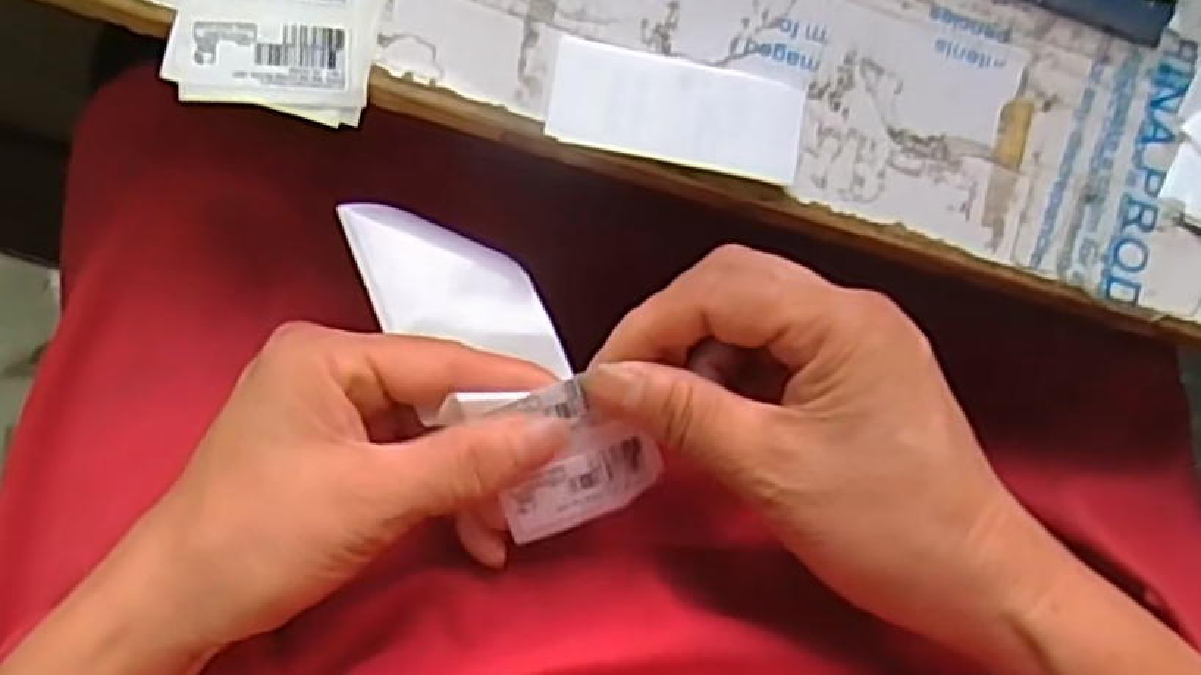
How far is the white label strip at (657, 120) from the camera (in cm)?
30.4
